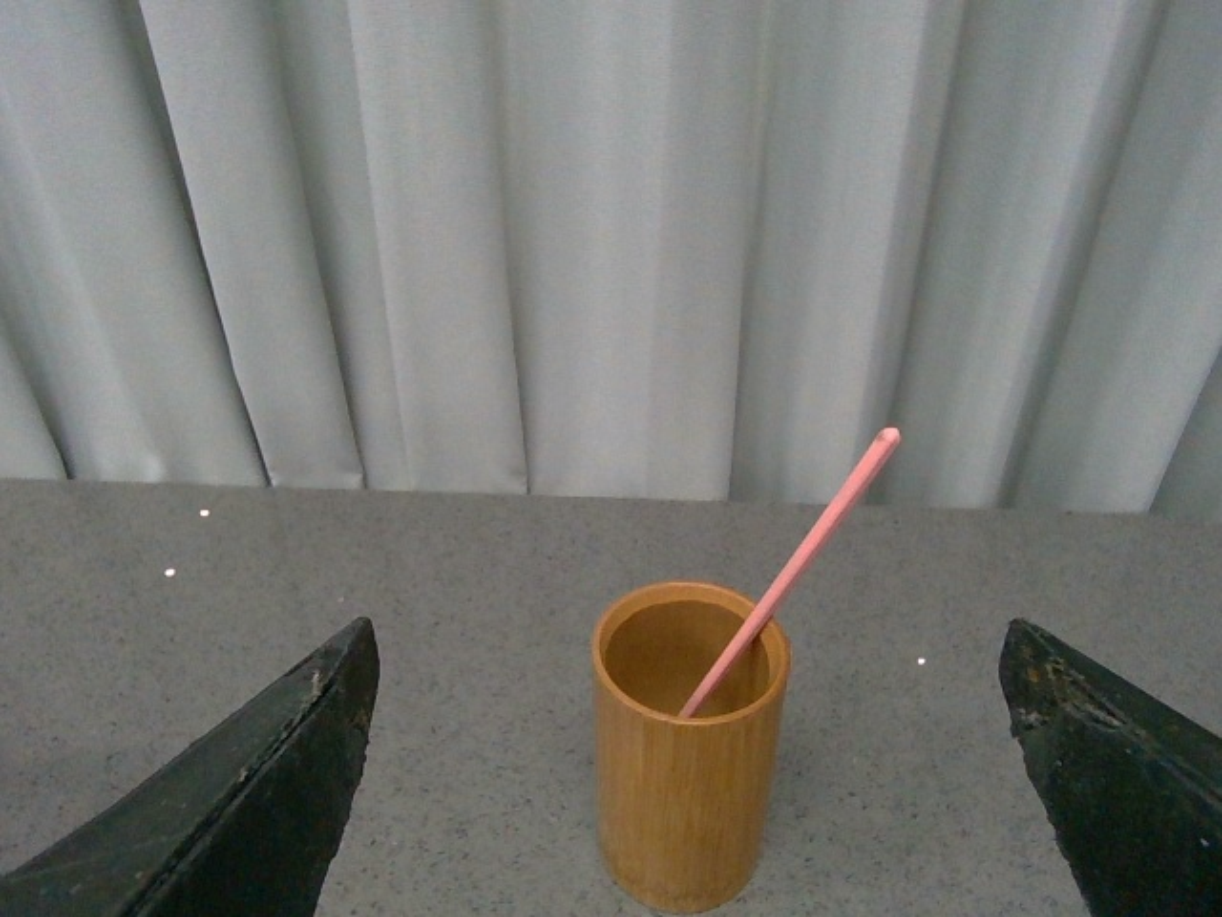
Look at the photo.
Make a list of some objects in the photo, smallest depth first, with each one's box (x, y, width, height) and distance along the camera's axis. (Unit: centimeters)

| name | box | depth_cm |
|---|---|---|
| pink stick | [680, 428, 221, 288] | 28.8 |
| brown cup | [592, 583, 198, 330] | 29.9 |
| gray curtain | [0, 0, 1222, 520] | 52.9 |

